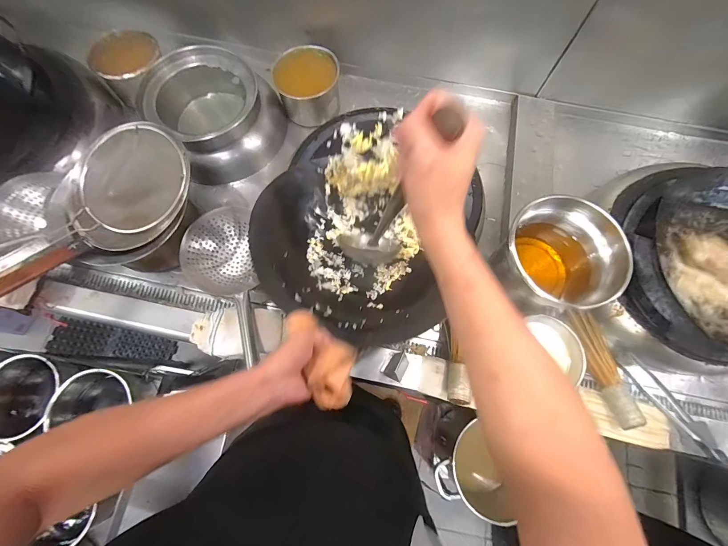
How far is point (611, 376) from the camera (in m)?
0.711
